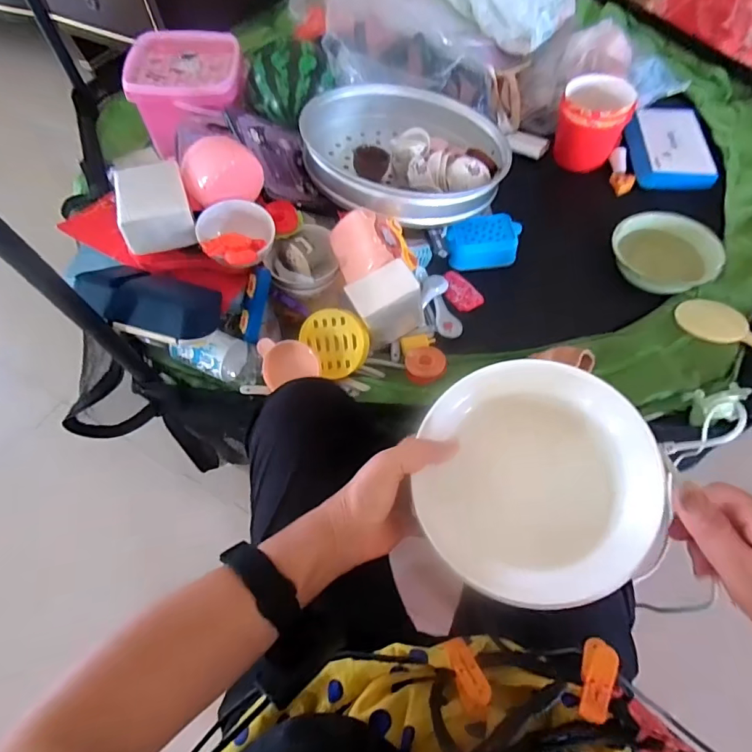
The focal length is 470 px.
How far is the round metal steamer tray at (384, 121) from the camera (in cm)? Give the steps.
Edge pixels: (300, 113), (505, 176)
Physical size ~ 37.8 cm
Apparent size = sqrt((505 - 300)**2 + (176 - 113)**2) = 214 px
Distance from the camera = focal length * physical size / apparent size = 470 * 37.8 / 214 = 83.0 cm
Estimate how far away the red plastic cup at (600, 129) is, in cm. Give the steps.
Edge pixels: (592, 73), (592, 171)
Physical size ~ 19.2 cm
Apparent size = 171 - 73 = 98 px
Distance from the camera = focal length * physical size / apparent size = 470 * 19.2 / 98 = 92.1 cm
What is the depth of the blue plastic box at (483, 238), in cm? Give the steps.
Edge pixels: (444, 240), (519, 240)
Physical size ~ 13.2 cm
Apparent size = 519 - 444 = 75 px
Distance from the camera = focal length * physical size / apparent size = 470 * 13.2 / 75 = 82.7 cm
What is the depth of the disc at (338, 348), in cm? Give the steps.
Edge pixels: (334, 308), (334, 380)
Physical size ~ 10.4 cm
Apparent size = 380 - 308 = 72 px
Distance from the camera = focal length * physical size / apparent size = 470 * 10.4 / 72 = 67.9 cm
